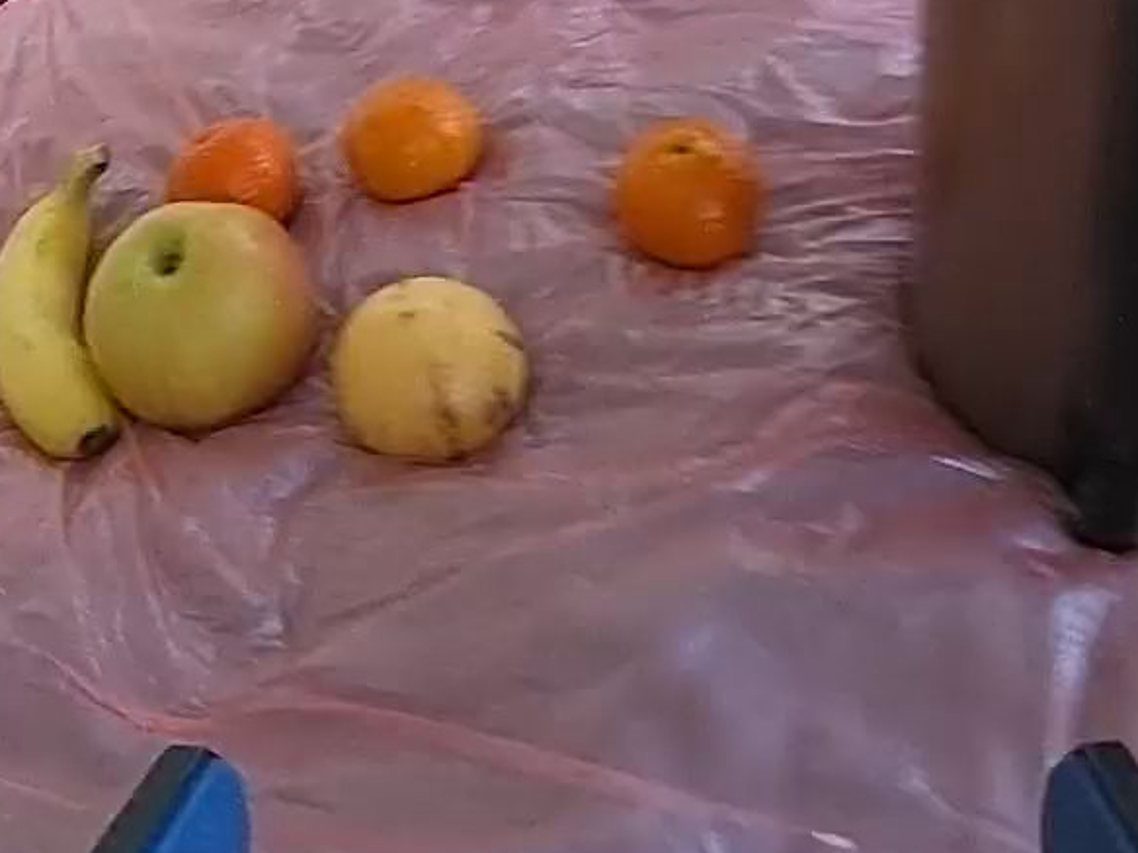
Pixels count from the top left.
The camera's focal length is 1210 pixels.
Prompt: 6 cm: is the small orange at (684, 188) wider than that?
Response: No.

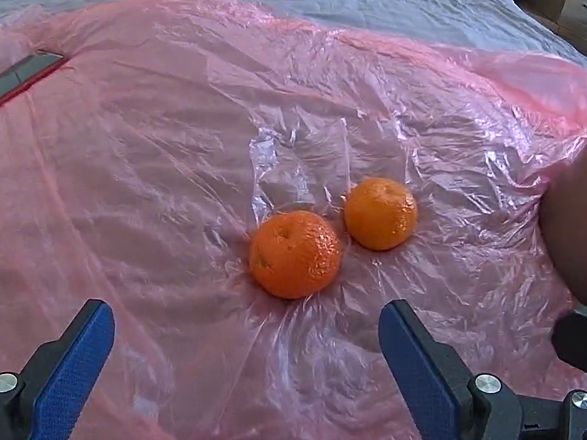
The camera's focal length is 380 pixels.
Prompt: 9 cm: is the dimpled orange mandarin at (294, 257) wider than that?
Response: No.

